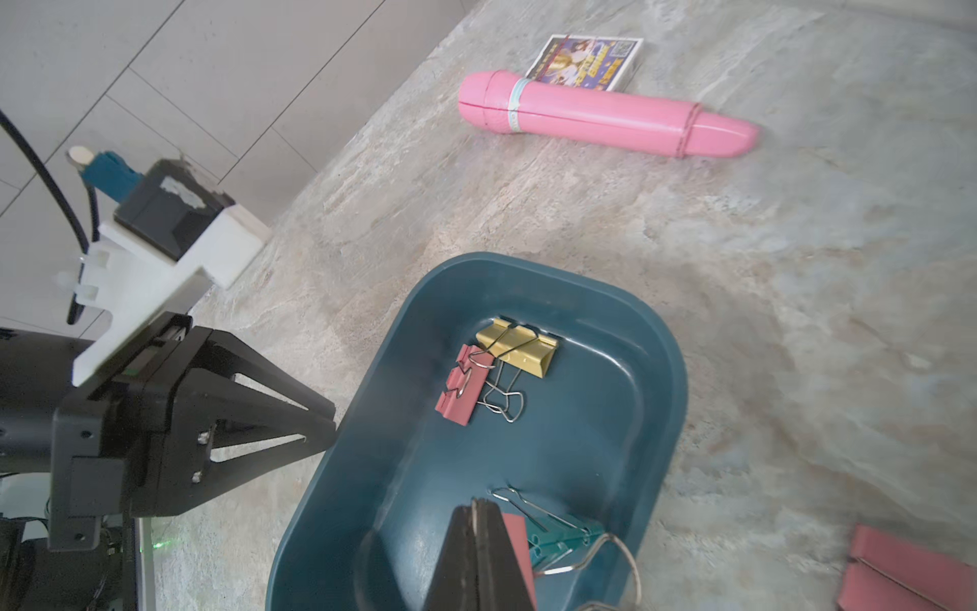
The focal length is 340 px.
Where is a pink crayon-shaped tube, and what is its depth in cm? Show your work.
Location: (504, 103)
Endpoints: (459, 94), (753, 144)
Apparent size = sqrt((753 - 459)**2 + (144 - 94)**2) = 298 px
Physical size ~ 23.0 cm
Distance from the camera = focal length * physical size / apparent size = 340 * 23.0 / 298 = 26.2 cm
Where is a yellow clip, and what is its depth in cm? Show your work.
Location: (507, 340)
Endpoints: (480, 330), (550, 359)
Apparent size = sqrt((550 - 480)**2 + (359 - 330)**2) = 76 px
Physical size ~ 5.2 cm
Distance from the camera = focal length * physical size / apparent size = 340 * 5.2 / 76 = 23.3 cm
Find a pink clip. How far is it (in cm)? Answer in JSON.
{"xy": [466, 378], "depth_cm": 24.1}
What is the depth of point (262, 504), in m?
0.30
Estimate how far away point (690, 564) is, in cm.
17.3
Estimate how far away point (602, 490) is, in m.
0.20
